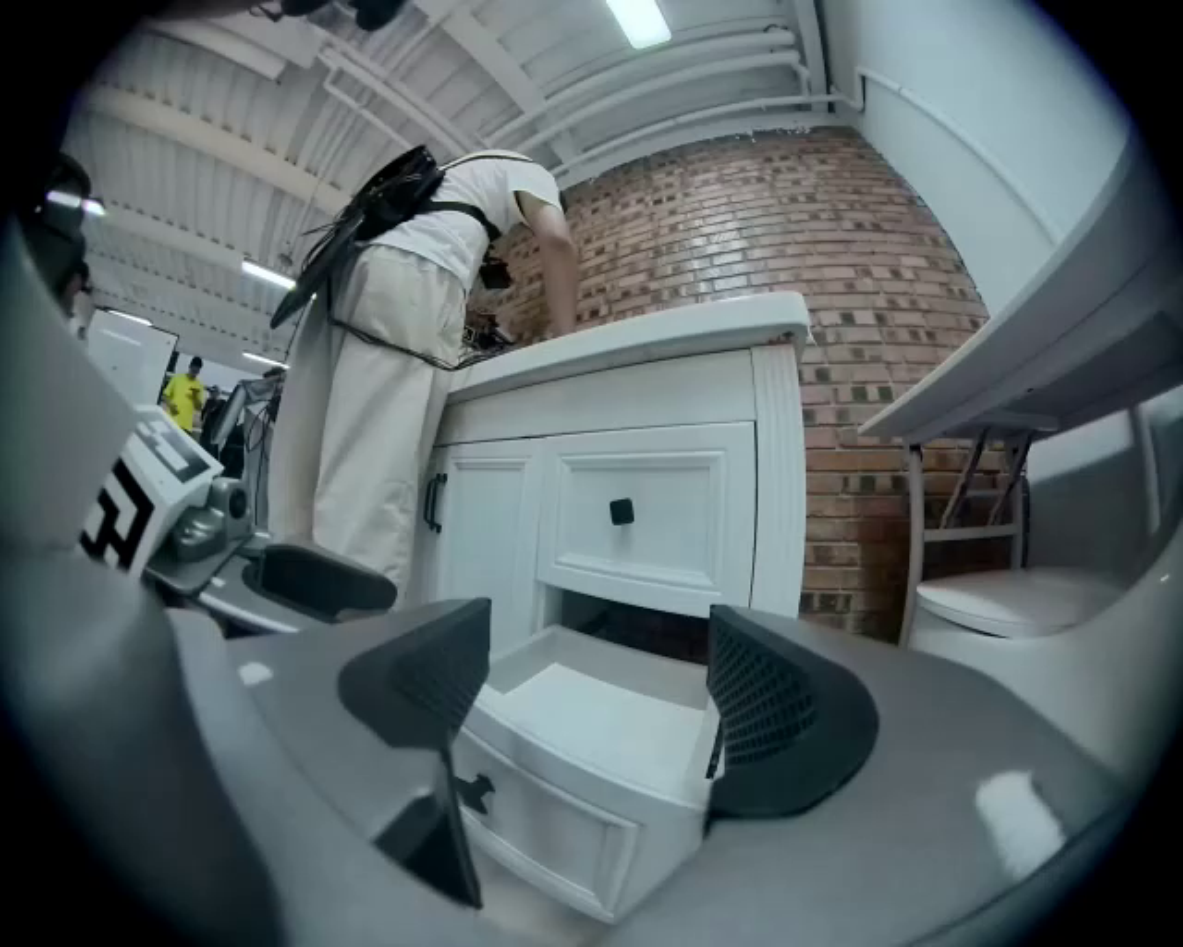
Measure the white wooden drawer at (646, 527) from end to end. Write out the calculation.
Real size ≈ 21.5 cm
Opposite edges: (643, 605), (651, 429)
Size in the image = √((651 − 643)² + (605 − 429)²) = 176 px
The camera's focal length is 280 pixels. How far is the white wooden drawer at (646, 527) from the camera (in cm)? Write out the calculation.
Depth = focal length × real size ÷ size in the image = 280 × 21.5 ÷ 176 = 34.2 cm
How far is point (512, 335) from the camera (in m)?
1.308
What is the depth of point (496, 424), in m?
0.502
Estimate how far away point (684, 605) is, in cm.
29.0
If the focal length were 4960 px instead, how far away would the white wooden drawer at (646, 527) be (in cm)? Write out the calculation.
Depth = focal length × real size ÷ size in the image = 4960 × 21.5 ÷ 176 = 605.9 cm
